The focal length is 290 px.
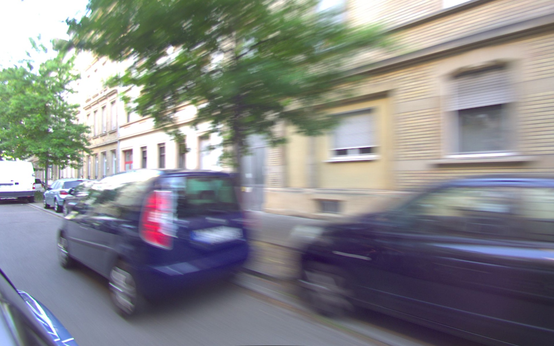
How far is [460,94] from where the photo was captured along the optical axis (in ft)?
21.9

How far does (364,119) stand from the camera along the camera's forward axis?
8.44 metres

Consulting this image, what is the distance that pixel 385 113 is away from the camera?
7.79 metres

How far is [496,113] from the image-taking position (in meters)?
6.43

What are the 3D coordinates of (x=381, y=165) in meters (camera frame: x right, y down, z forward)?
(2.99, -0.16, 7.88)

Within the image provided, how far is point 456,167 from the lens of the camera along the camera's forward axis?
651 cm

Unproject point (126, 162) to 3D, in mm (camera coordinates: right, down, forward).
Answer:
(-10545, -678, 20725)

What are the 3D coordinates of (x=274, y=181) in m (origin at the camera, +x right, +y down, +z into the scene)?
(0.08, 0.33, 10.28)

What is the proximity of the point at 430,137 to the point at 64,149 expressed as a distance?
21.2 metres

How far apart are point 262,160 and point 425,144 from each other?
581 cm

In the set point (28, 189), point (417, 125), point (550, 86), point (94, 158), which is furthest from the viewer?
point (94, 158)

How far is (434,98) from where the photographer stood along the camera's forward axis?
685 centimetres

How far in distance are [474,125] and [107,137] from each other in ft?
77.1

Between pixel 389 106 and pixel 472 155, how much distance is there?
228cm

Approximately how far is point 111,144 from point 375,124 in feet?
66.0

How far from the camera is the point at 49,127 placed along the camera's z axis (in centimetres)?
1852

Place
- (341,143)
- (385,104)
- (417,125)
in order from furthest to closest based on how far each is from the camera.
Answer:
(341,143)
(385,104)
(417,125)

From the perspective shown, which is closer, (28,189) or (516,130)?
(516,130)

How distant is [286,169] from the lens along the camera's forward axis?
1014 cm

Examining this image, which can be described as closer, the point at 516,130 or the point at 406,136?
the point at 516,130

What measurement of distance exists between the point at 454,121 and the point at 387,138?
5.14ft

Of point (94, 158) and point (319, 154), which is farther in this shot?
point (94, 158)

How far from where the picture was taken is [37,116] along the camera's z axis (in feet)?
60.2
